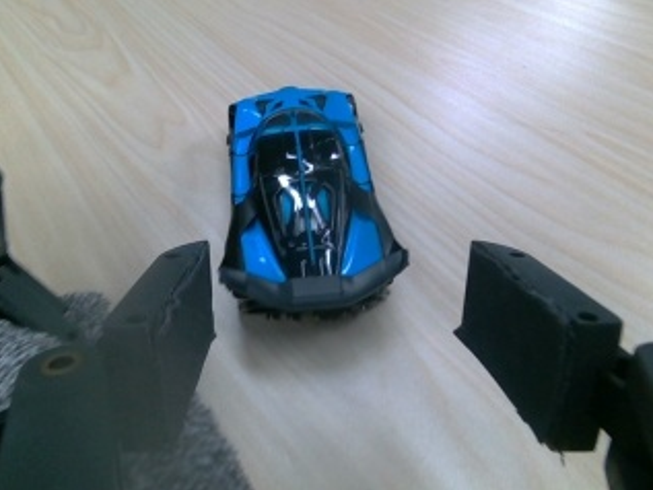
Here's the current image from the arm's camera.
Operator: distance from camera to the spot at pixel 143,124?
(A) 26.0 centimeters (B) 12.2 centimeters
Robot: A
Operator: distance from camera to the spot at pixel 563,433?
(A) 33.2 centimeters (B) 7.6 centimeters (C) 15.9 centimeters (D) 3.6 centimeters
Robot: B
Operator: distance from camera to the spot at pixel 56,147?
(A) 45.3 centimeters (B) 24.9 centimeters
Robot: B
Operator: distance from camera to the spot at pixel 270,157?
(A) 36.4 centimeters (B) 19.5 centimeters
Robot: B
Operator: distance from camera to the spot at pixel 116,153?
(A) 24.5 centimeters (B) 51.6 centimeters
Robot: A
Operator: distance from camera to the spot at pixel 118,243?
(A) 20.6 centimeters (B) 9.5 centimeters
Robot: A
